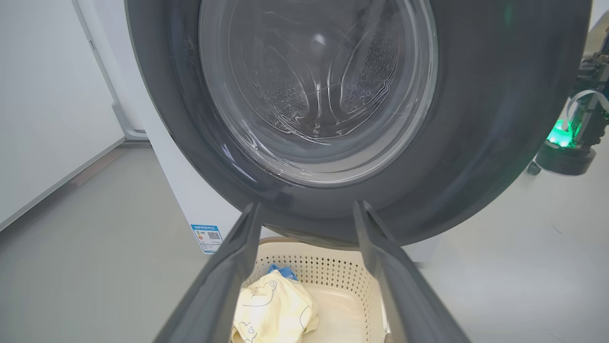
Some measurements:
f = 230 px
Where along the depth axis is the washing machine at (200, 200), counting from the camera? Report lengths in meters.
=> 0.489 m, roughly.
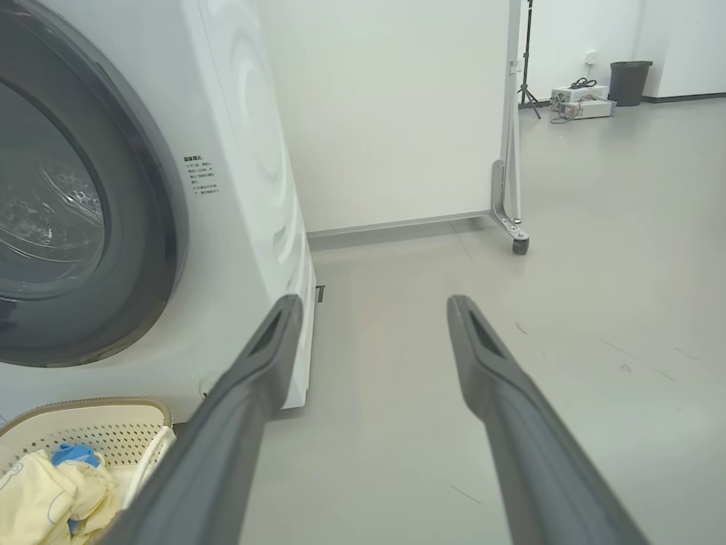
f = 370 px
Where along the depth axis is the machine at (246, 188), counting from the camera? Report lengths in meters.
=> 0.478 m, roughly.
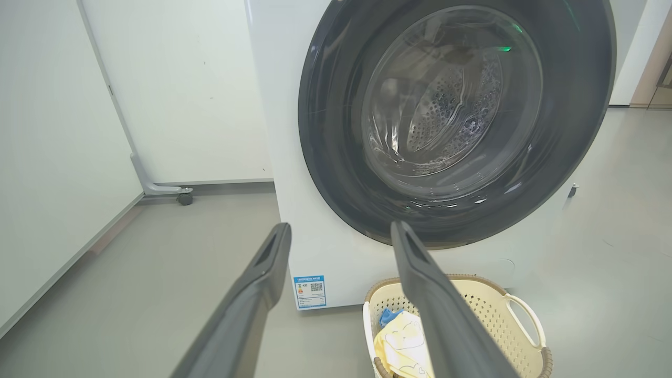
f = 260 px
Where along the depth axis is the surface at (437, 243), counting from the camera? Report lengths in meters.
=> 0.488 m, roughly.
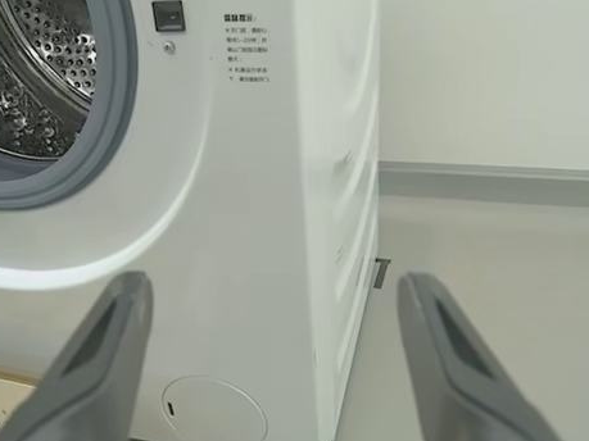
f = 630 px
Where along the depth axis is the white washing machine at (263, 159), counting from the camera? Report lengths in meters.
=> 0.469 m, roughly.
